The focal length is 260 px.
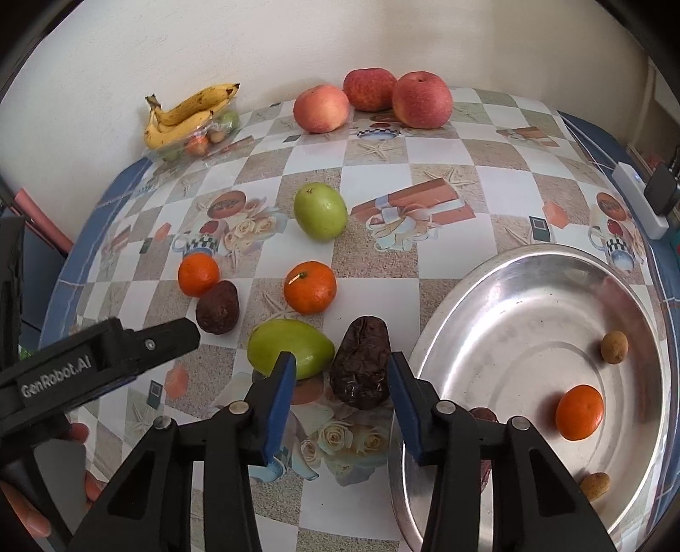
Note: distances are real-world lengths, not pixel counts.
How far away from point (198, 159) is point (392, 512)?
0.502 m

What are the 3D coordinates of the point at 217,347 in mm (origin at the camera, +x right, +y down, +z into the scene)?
(-97, 44, 191)

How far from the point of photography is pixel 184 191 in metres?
0.306

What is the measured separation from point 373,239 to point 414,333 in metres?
0.082

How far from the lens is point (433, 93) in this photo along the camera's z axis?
215 millimetres

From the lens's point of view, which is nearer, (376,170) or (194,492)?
(194,492)

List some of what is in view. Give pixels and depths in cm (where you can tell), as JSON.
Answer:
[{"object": "wrinkled dark fruit", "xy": [361, 367], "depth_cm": 13.2}, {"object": "patterned tablecloth", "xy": [437, 306]}, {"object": "steel pan", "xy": [531, 339], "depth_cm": 14.3}, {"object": "green fruit", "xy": [289, 346]}]

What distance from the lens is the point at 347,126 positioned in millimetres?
296

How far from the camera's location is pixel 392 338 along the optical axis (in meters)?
0.168

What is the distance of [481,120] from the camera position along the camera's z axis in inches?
10.36

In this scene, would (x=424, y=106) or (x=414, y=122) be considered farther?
(x=414, y=122)

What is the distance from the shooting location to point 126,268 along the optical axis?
27.1cm

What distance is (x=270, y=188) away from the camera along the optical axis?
25.7 cm

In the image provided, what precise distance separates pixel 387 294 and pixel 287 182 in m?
0.163

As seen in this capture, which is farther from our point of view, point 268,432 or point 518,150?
point 518,150

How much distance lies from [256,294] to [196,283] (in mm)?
53

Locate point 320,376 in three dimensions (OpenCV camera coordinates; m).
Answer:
(-0.012, 0.056, 0.167)

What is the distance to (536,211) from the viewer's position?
0.589 ft
